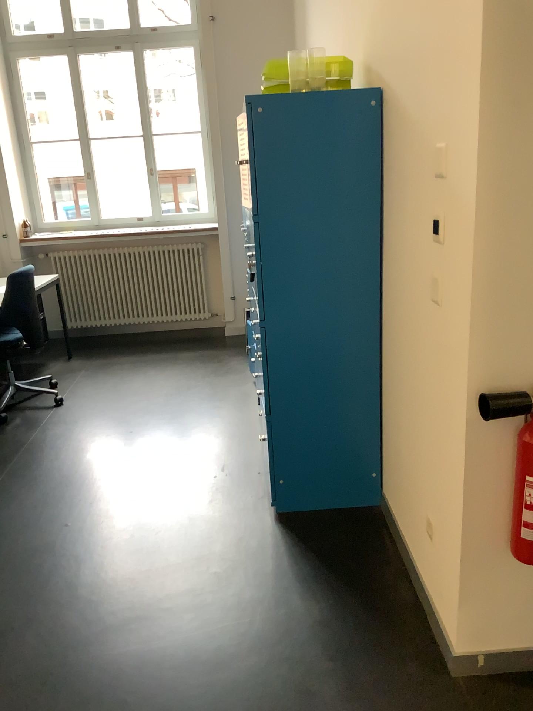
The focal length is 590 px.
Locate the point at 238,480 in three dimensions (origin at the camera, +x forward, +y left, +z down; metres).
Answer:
(2.96, 0.13, 0.67)

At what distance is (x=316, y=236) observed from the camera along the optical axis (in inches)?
91.2

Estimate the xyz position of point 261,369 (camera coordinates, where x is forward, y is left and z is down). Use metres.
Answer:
(2.47, 0.02, 0.09)

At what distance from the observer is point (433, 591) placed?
184cm

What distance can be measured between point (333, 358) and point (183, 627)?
3.82 feet

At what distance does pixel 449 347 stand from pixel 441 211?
38 centimetres

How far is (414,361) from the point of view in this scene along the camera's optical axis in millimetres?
2049

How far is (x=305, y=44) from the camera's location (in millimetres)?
3822

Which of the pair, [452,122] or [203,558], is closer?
[452,122]

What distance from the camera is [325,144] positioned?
2.22 meters

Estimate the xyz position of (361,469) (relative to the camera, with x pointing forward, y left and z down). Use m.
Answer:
(2.64, -0.43, 0.54)

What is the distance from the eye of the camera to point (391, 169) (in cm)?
209

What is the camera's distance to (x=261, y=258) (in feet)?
7.70

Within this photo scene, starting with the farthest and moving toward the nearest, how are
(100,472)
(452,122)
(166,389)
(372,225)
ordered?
1. (166,389)
2. (100,472)
3. (372,225)
4. (452,122)

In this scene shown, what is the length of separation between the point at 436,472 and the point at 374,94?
1.36 metres

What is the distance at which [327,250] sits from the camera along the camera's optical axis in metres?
2.33

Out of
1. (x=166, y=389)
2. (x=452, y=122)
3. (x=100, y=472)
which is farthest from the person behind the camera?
(x=166, y=389)

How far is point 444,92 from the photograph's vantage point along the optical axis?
1.52 meters

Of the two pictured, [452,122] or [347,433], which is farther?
[347,433]

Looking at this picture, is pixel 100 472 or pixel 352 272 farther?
pixel 100 472

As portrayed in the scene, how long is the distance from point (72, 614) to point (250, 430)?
62.3 inches

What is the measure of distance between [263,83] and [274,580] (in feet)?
6.51

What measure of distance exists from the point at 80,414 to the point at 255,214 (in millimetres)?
2207
